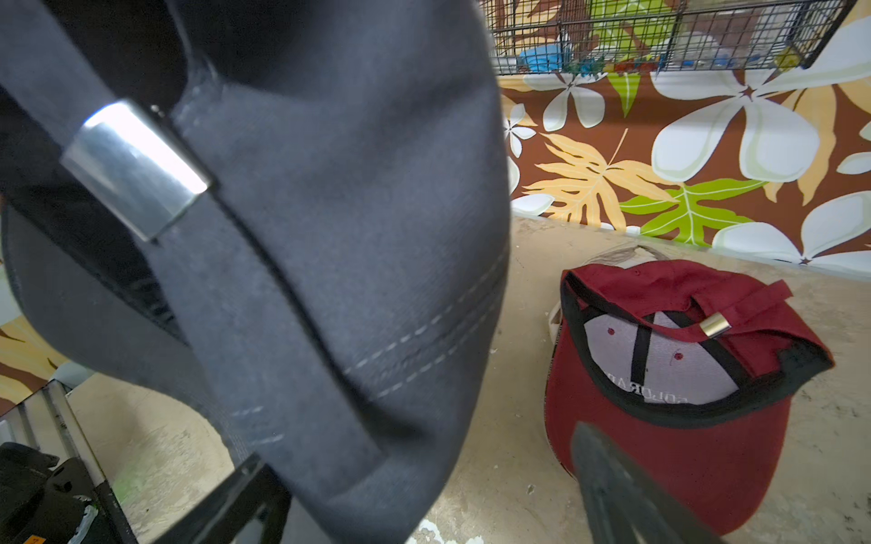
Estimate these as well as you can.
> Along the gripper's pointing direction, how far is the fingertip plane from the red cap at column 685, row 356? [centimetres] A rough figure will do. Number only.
20
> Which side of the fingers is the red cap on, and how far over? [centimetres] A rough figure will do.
right: 28
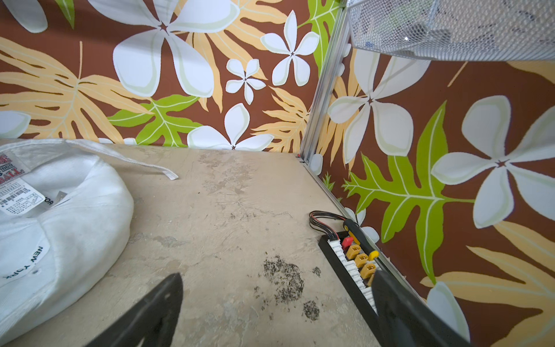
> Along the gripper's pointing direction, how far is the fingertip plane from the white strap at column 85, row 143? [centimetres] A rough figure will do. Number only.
17
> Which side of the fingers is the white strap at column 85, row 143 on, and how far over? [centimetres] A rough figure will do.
left: 24
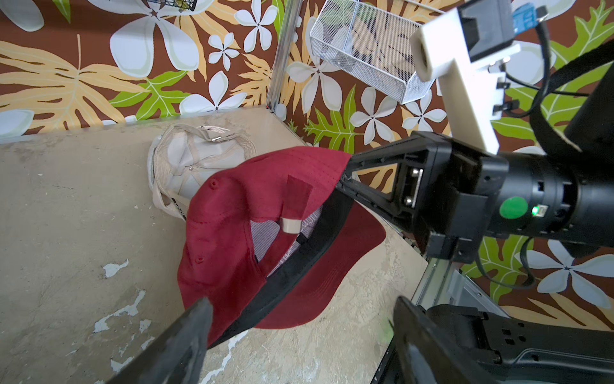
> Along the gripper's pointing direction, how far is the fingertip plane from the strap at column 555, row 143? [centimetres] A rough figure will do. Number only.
8
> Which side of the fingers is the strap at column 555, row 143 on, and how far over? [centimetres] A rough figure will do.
right: 17
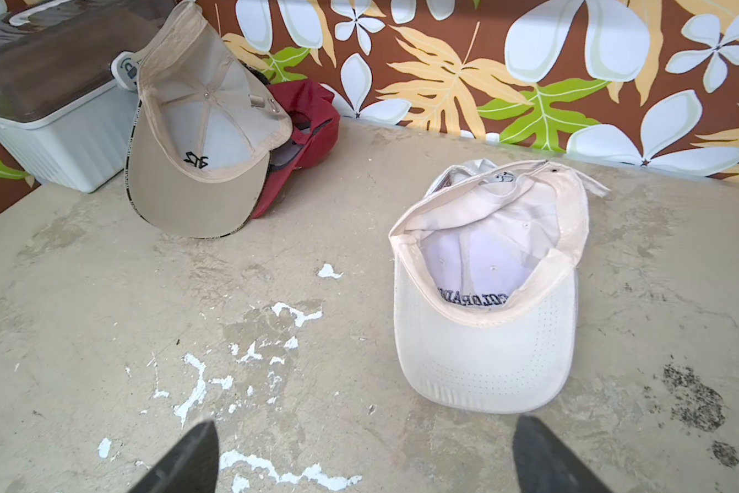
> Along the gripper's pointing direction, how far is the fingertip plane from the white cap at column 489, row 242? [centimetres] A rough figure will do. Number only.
34
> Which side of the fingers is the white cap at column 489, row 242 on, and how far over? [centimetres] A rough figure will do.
right: 15
